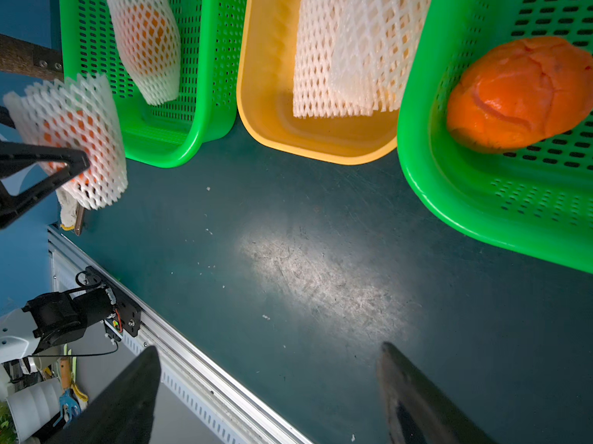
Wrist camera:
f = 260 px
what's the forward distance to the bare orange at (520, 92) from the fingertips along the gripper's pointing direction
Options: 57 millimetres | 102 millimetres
102 millimetres
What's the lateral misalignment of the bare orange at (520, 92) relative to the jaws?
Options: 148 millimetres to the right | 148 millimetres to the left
148 millimetres to the right
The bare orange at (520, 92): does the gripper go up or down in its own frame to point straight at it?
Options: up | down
up
